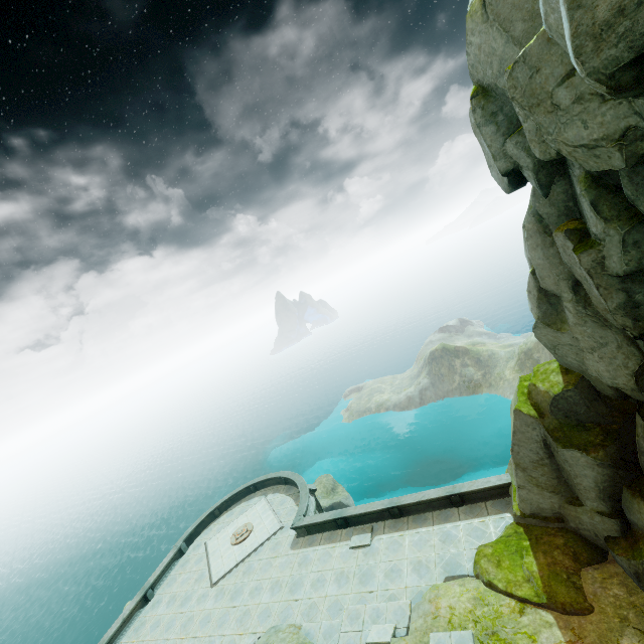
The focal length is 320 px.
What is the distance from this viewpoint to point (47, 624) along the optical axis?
185ft

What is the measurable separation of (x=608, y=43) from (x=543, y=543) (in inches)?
662

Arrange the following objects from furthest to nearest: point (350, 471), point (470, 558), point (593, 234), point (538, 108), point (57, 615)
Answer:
point (57, 615), point (350, 471), point (470, 558), point (593, 234), point (538, 108)

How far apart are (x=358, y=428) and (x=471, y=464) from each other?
69.2ft

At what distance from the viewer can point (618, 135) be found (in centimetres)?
529

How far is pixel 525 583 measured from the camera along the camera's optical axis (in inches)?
490

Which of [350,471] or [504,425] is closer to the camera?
[504,425]

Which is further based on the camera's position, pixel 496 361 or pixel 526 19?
pixel 496 361

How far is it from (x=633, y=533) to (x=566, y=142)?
14141mm

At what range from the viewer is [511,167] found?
33.1 ft

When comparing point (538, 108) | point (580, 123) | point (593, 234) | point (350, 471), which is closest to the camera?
point (580, 123)

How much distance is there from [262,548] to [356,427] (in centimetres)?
3766

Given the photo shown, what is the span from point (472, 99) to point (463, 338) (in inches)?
2427

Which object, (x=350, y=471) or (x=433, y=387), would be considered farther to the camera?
(x=433, y=387)

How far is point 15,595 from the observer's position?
7356 centimetres

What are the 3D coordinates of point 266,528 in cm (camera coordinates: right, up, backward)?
(-424, -1568, -2442)

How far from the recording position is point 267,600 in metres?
18.4

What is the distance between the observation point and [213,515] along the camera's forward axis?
2947cm

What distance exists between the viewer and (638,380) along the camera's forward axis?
390 inches

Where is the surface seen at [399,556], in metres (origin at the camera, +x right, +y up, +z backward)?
(4.11, -12.37, -16.95)

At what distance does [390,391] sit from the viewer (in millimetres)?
61781

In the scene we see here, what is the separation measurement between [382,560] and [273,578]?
733 cm

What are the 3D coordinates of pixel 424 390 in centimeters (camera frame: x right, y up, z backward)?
(1720, -1161, -5422)
